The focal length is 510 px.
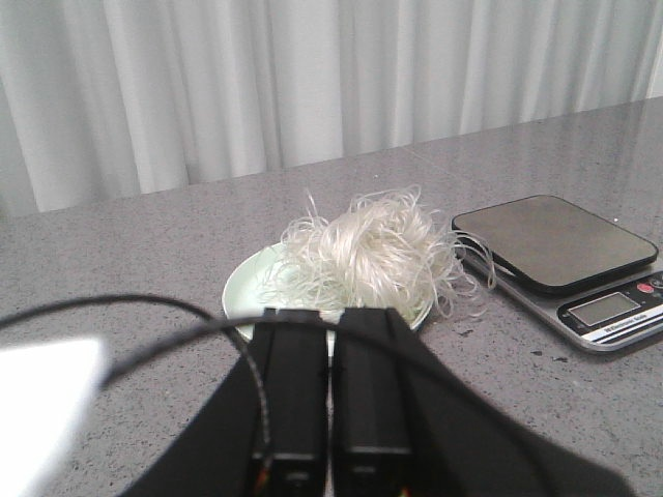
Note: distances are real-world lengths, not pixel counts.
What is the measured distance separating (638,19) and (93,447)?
1082mm

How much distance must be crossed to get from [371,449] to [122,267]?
1.667ft

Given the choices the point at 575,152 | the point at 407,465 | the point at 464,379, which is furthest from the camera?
the point at 575,152

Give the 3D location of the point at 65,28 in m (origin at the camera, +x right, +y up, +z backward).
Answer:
(-0.323, 0.239, -0.620)

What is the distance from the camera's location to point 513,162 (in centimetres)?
74.8

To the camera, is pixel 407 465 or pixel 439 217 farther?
pixel 439 217

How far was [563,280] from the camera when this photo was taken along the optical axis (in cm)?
40.9

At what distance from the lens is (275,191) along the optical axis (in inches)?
27.37

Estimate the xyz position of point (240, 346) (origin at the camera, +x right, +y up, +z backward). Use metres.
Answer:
(-0.018, -0.024, -0.102)

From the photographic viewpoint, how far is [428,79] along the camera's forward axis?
834 mm

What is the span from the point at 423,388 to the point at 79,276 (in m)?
0.516

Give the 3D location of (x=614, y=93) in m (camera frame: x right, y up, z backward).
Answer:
(0.555, 0.259, -1.006)

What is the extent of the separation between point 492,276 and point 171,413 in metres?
0.284

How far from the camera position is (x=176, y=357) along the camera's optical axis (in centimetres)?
40.5

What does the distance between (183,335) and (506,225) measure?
1.231ft

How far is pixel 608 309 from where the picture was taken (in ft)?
1.306

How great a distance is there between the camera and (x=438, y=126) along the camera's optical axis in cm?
87.8

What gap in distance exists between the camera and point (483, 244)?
1.513ft

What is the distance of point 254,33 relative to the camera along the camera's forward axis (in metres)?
0.697

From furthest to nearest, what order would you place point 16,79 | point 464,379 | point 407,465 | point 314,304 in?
point 16,79
point 314,304
point 464,379
point 407,465

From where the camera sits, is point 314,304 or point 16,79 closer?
point 314,304

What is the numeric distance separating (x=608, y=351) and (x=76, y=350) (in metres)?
0.418

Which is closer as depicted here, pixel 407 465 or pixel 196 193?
pixel 407 465
